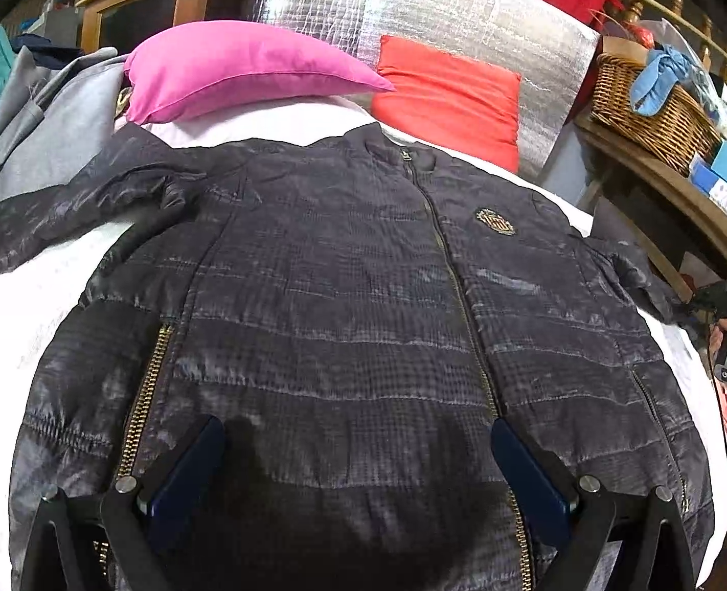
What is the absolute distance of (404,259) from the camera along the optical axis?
22.3cm

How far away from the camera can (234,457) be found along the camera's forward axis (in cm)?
10.3

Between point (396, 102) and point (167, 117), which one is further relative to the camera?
point (396, 102)

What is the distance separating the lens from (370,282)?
0.20 meters

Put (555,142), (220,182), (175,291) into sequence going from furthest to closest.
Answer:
(555,142) → (220,182) → (175,291)

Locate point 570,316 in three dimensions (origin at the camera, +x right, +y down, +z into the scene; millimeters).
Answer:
(167, 13, 214)

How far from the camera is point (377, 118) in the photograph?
0.64m

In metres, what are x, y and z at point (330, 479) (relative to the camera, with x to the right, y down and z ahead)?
(-0.012, 0.070, 0.105)

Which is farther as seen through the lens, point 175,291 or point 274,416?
point 175,291

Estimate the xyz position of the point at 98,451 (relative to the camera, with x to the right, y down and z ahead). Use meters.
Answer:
(-0.111, 0.061, 0.083)

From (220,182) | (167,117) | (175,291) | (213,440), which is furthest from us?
(167,117)

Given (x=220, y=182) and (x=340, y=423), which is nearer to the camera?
(x=340, y=423)

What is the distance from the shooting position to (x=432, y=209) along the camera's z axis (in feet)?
0.89

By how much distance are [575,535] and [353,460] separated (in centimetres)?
8.9

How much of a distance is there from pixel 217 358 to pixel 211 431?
0.04 meters

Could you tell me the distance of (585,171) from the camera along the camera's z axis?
2.804 ft

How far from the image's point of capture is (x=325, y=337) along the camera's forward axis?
157 millimetres

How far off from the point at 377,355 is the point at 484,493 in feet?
0.28

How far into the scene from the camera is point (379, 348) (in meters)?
0.16

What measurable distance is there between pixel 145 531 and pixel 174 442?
0.06 meters

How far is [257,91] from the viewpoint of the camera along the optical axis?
35.3 centimetres

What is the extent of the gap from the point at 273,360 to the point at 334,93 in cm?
46.1

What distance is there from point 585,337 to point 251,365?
0.23 metres
